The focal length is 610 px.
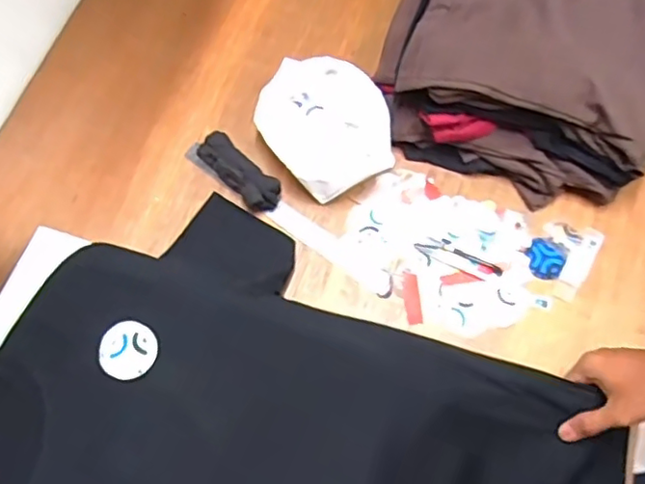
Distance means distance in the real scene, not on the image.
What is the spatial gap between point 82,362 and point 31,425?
7.4 cm

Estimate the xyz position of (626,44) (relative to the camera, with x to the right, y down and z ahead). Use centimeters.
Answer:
(43.9, -28.5, 87.1)

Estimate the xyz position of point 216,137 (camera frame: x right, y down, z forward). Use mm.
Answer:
(-140, -138, 807)

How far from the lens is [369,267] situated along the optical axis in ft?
2.477

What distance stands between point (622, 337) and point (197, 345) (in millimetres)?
493

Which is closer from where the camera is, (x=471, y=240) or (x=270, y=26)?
(x=471, y=240)

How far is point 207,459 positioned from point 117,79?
0.576 metres

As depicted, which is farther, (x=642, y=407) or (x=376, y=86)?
(x=376, y=86)

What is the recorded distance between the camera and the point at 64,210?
0.824 m

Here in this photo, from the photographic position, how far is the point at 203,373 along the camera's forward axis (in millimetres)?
636

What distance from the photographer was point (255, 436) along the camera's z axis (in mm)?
640

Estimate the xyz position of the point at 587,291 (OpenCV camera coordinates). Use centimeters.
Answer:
(32.3, 6.0, 73.4)

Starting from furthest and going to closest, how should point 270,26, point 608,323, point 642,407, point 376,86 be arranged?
point 270,26 → point 376,86 → point 608,323 → point 642,407

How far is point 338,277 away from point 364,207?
99 mm

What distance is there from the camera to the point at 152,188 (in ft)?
2.716

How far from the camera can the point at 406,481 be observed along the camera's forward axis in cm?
64.1

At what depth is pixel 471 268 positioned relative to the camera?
0.745m

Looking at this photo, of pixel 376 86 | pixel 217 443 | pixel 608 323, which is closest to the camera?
pixel 217 443

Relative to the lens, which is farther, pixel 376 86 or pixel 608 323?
pixel 376 86

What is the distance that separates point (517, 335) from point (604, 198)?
0.693 feet

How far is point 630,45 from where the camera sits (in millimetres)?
873

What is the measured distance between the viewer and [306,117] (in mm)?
835

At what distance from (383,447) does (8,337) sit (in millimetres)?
407
